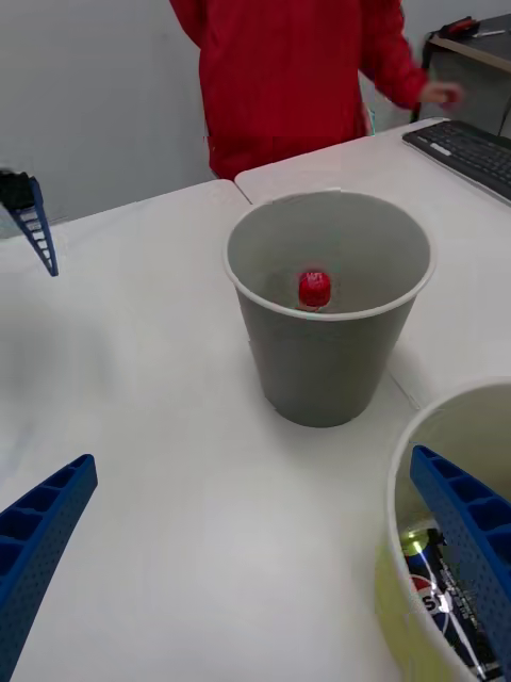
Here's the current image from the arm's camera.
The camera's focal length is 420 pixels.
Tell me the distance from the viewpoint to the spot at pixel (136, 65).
1.399 metres

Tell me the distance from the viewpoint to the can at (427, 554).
0.395 metres

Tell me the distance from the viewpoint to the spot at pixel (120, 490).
0.496 metres

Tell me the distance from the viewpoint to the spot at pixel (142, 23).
1.325 metres

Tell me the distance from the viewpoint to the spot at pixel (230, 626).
0.399 metres

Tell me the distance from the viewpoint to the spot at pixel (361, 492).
0.474 metres

